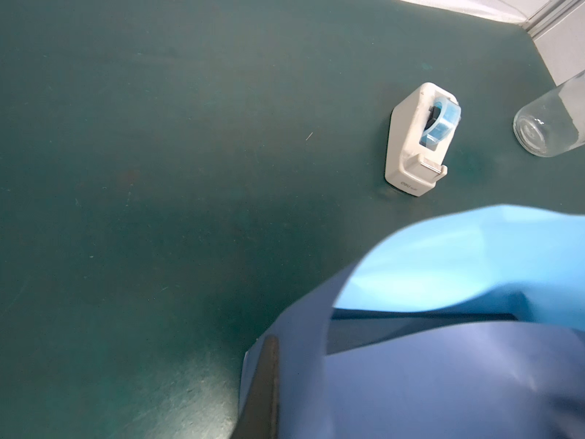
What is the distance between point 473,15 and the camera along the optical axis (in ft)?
1.57

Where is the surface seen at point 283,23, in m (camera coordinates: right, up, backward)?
(-0.013, 0.244, -0.320)

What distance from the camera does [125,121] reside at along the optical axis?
0.22 meters

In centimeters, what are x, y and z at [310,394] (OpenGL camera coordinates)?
(0.4, -4.4, -6.8)

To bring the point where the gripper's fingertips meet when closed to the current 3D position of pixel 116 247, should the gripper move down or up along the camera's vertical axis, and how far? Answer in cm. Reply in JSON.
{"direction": "up", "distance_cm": 2.6}

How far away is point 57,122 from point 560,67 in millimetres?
818

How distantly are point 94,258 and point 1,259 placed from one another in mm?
60

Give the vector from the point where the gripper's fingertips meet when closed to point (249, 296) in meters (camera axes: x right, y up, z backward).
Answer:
(-0.032, -0.016, -0.123)

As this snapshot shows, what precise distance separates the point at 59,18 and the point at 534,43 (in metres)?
0.79

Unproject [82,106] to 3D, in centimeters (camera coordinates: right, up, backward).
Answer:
(-19.6, 9.8, -21.3)

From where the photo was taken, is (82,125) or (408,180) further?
(408,180)

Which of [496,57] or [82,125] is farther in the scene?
[496,57]

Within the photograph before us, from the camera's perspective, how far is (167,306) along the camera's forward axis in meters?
0.20

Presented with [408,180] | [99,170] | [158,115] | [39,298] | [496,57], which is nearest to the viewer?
[39,298]

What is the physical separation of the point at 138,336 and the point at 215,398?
74 mm

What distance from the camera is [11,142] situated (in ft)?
0.61

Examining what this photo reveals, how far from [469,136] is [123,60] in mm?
453

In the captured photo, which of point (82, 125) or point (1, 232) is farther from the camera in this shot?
point (82, 125)

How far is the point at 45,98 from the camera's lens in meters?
0.20

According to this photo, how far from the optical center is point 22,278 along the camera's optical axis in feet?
0.56

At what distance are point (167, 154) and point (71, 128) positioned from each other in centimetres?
8.4

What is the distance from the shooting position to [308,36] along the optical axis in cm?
32.8

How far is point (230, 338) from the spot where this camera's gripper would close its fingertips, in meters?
0.13

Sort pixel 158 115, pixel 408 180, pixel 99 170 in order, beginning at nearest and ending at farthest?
pixel 99 170 < pixel 158 115 < pixel 408 180

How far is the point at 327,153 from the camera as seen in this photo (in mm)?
286

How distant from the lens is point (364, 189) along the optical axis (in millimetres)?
288

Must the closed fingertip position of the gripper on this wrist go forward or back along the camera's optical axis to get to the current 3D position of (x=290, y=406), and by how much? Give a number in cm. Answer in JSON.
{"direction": "back", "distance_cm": 3.1}
